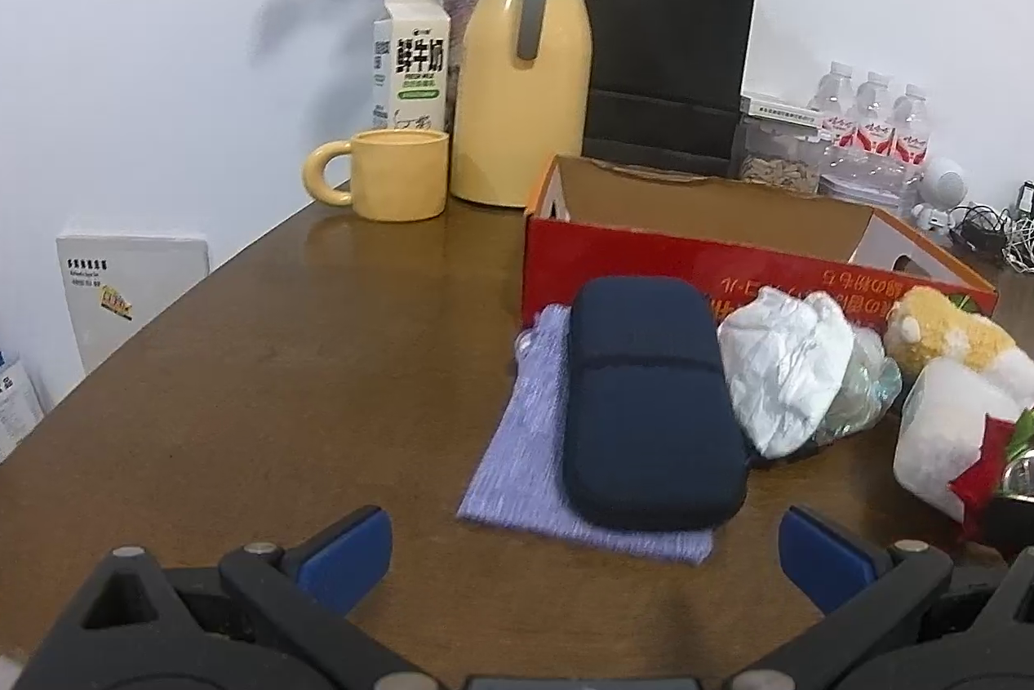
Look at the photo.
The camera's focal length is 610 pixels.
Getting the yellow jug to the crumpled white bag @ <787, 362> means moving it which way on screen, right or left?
right
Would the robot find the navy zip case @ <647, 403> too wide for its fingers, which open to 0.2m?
Nope
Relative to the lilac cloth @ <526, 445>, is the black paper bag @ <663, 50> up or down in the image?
up
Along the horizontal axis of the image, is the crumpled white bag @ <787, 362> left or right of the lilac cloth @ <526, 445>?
right
